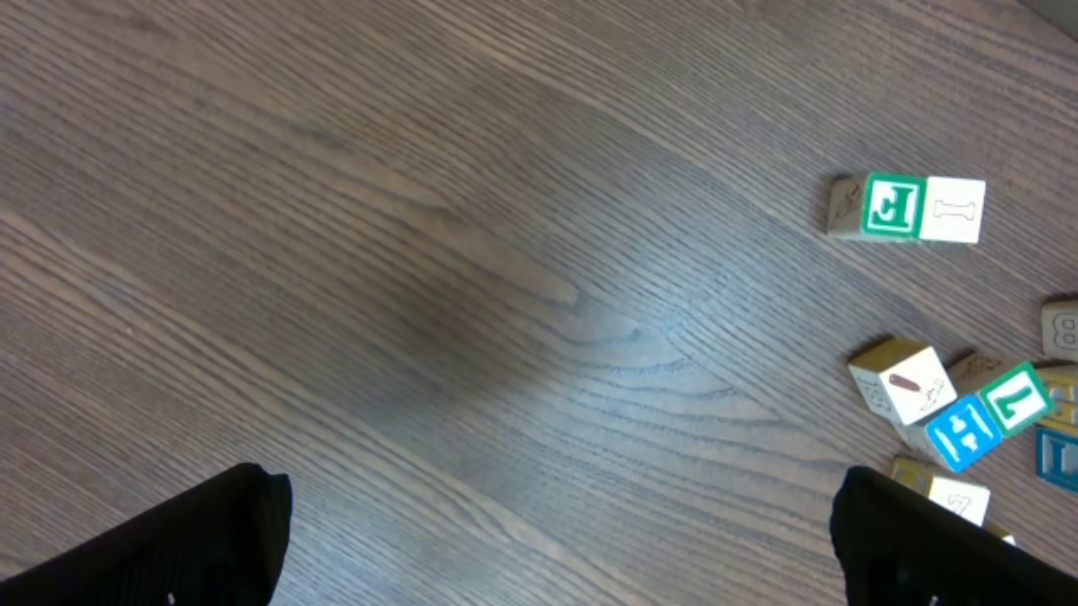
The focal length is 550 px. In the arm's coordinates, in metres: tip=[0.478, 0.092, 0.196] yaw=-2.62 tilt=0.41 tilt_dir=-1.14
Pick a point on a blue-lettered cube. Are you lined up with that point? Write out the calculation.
Blue-lettered cube: at (1053, 462)
Spot straight below the gripper: (524, 350)
Gap right in the picture ≈ 0.283 m
Gap up in the picture ≈ -0.056 m
Picture right, in the arm's axes = (cos(yaw), sin(yaw)) = (cos(-2.62), sin(-2.62)) = (-0.867, -0.498)
Picture up, in the arm's axes = (-sin(yaw), cos(yaw)) = (0.498, -0.867)
Move = gap right × picture right + gap up × picture up = 0.283 × (-0.867, -0.498) + (-0.056) × (0.498, -0.867) = (-0.273, -0.092) m
Goal = tip + move = (0.478, 0.092) + (-0.273, -0.092) = (0.205, 0.000) m
Distance to move = √((-0.273)² + (-0.092)²) = 0.288 m
Lined up (within 0.02 m)? 0.288 ≥ 0.02, so no
